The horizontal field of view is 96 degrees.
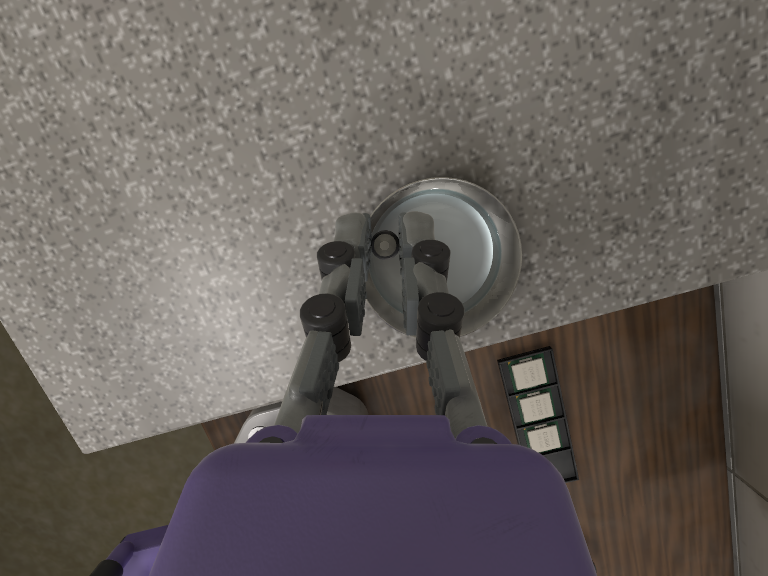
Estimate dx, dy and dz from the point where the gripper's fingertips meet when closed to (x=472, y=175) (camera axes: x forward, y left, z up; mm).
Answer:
(65, -50, 50)

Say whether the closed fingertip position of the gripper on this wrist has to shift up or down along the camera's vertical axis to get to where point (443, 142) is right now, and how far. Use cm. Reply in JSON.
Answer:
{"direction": "up", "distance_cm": 6.7}

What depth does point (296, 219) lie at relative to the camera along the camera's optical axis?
0.664 feet

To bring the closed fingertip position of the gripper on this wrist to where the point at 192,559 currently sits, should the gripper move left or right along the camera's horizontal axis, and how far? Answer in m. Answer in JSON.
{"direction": "left", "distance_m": 0.026}

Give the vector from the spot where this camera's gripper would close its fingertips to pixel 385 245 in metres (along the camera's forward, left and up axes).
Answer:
(0.001, 0.000, 0.002)

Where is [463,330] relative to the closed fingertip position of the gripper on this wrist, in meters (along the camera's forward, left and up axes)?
(0.057, -0.043, -0.037)

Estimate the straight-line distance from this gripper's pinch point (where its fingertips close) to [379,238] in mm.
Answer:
9

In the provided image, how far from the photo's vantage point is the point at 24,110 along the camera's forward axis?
190mm

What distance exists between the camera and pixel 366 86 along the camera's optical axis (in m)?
0.18

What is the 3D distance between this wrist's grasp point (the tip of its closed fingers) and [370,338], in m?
0.10

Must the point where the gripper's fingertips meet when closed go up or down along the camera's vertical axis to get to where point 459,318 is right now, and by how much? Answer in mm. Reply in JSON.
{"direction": "down", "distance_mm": 22}

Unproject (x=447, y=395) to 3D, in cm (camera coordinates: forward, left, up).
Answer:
(7.9, -1.5, -2.5)

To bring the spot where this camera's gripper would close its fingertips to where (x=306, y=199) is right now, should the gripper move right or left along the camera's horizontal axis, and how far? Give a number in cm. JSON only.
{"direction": "left", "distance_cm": 4.5}

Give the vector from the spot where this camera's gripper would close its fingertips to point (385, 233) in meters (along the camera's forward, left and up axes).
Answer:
(0.008, 0.000, 0.008)

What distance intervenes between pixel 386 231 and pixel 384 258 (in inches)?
0.43

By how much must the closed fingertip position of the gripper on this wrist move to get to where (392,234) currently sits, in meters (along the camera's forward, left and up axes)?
(0.008, -0.003, 0.008)

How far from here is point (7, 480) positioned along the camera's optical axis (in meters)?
1.34

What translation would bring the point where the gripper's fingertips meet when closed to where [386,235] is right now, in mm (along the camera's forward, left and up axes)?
(6, -1, 7)
